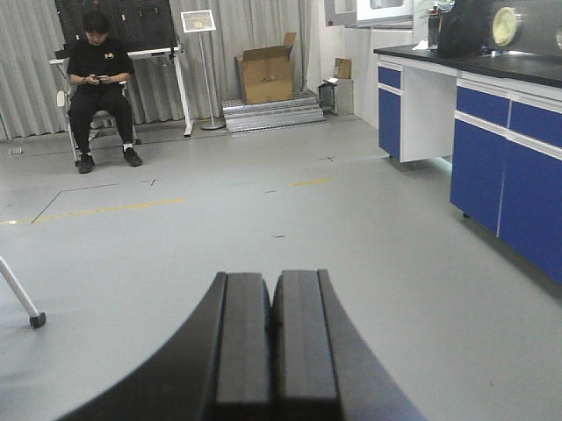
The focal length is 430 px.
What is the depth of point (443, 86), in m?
2.579
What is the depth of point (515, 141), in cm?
161.0
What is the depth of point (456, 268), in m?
1.760
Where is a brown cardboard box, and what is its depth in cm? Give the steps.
Position in the image: (264, 67)
Opposite edges: (266, 47), (272, 100)
Apparent size = sqrt((272 - 266)**2 + (100 - 47)**2) = 53 px
Actual size ~ 52.0 cm
Depth = focal length * actual size / apparent size = 430 * 52.0 / 53 = 421.9 cm
